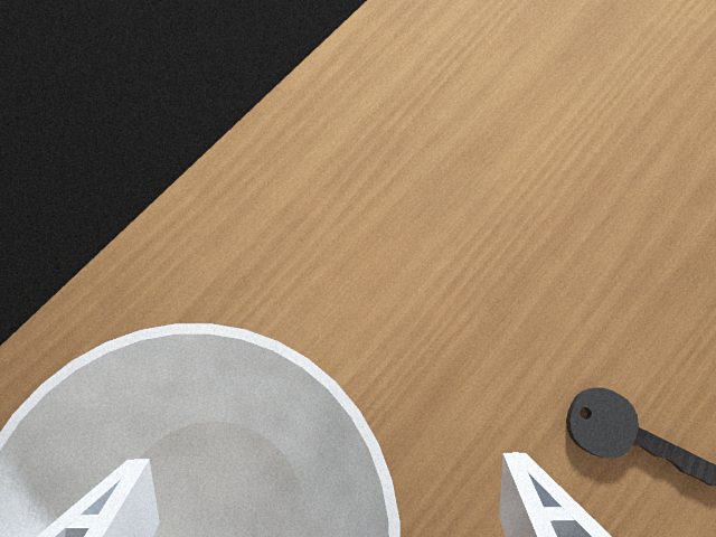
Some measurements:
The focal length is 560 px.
What's the camera-distance offset of the spot at x=408, y=30 beyond the bowl at x=203, y=439, in m? Answer in a sentence.
Answer: The gap is 0.046 m.
Given the spot at x=53, y=36 and the key at x=623, y=432, return the one closer to the camera. Tell me briefly.
Answer: The key at x=623, y=432, I think.
Determine the additional camera distance of the spot at x=461, y=101 over the spot at x=611, y=491. Give it in m. Answer in a sentence.
Answer: The gap is 0.037 m.
Determine whether the spot at x=709, y=516 or the spot at x=236, y=6 is closer to the camera. Answer in a sentence.
Answer: It's the spot at x=709, y=516.
Determine the distance from the key at x=623, y=432 to the bowl at x=203, y=439. Give it in m. Tell me briefly.
Answer: 0.142 m
The spot at x=709, y=516 and the spot at x=289, y=443: distance, in m? Tell me briefly.
Answer: Estimated: 0.142 m.
Please report the distance between the lens and the spot at x=289, y=443. Give it in m. Answer in a sentence.
Answer: I'd estimate 0.185 m.
